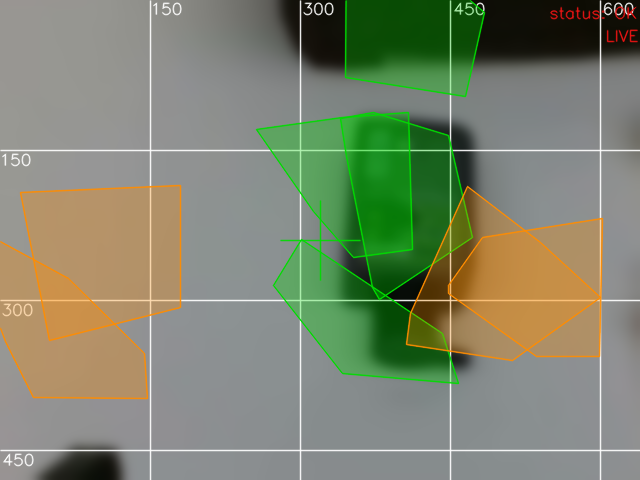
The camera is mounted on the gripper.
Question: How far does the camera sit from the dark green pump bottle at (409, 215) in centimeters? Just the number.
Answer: 41.8

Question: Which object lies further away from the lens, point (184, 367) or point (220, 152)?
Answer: point (220, 152)

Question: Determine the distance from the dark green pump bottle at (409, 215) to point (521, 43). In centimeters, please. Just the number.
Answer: 16.7

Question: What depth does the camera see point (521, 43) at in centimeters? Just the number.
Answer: 51.9

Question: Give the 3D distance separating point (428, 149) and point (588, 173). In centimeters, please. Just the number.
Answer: 10.5

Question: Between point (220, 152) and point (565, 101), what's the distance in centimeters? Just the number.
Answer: 21.0

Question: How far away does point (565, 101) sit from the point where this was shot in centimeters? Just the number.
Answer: 51.8

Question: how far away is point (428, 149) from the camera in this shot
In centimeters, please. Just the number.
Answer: 44.6

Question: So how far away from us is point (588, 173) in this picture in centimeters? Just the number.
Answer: 48.5

